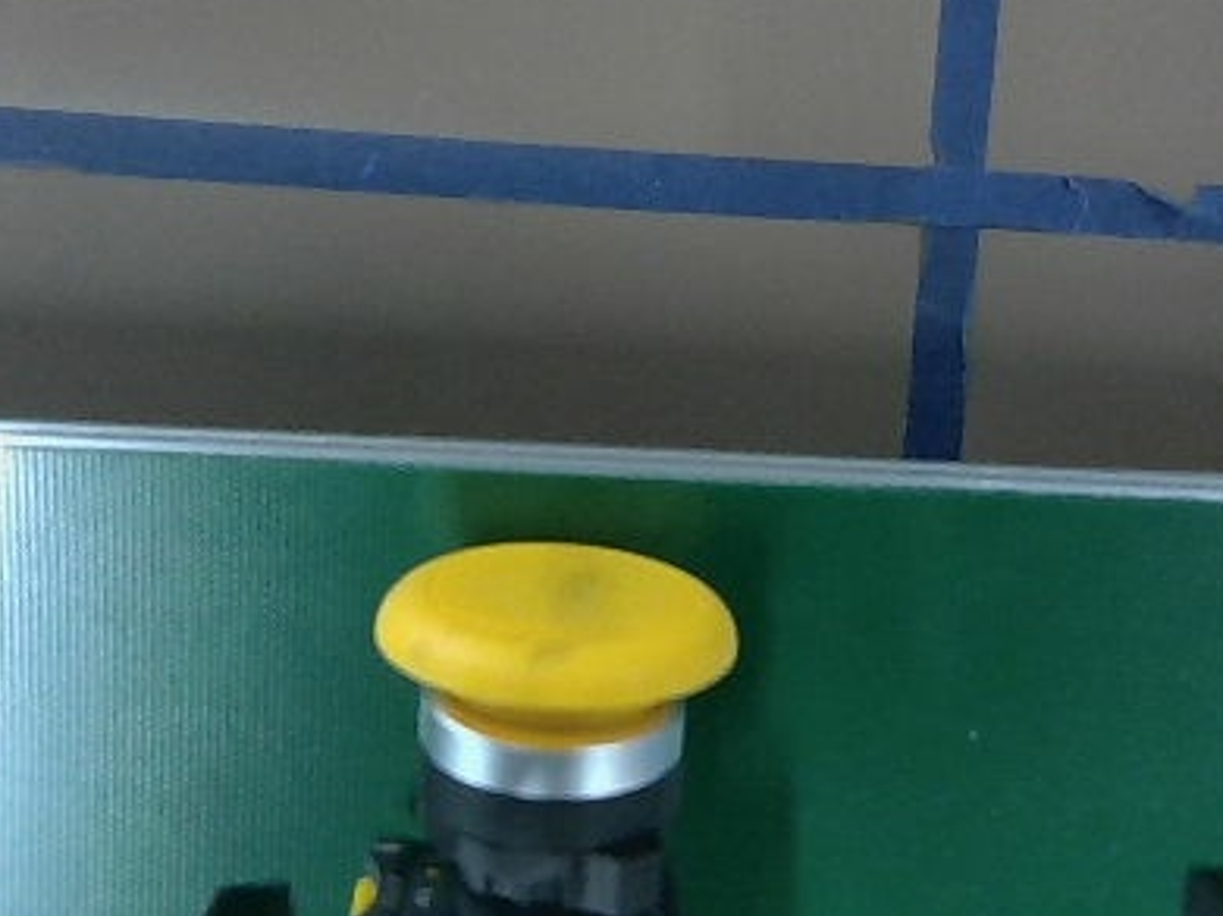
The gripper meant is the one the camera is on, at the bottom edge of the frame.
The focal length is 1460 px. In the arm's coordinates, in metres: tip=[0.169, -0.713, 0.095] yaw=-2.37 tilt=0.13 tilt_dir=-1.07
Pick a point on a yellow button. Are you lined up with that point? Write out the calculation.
Yellow button: pixel (556, 644)
Spot straight below the gripper: (707, 835)
Error right in the image: about -0.018 m
Error up in the image: about 0.029 m
Image right, in the arm's axes = (cos(yaw), sin(yaw)) = (cos(-2.37), sin(-2.37)) = (-0.717, -0.697)
Image up, in the arm's axes = (-sin(yaw), cos(yaw)) = (0.697, -0.717)
Move = error right * image right + error up * image up = -0.018 * (-0.717, -0.697) + 0.029 * (0.697, -0.717) = (0.033, -0.008) m
Goal = tip + move = (0.169, -0.713) + (0.033, -0.008) = (0.202, -0.721) m
Distance to move = sqrt(0.033^2 + (-0.008)^2) = 0.034 m
Lined up (within 0.02 m)? 0.034 >= 0.02, so no
